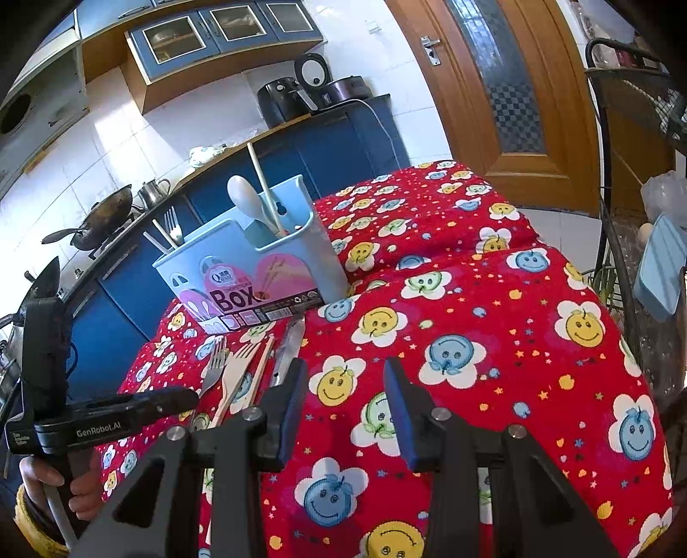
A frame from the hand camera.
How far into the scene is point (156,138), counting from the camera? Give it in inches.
33.9 in

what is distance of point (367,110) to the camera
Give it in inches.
44.3 in

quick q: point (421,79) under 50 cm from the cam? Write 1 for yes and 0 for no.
0

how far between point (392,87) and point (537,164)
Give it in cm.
90.0 cm

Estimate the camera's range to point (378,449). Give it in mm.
118 mm

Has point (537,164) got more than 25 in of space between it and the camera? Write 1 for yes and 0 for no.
1

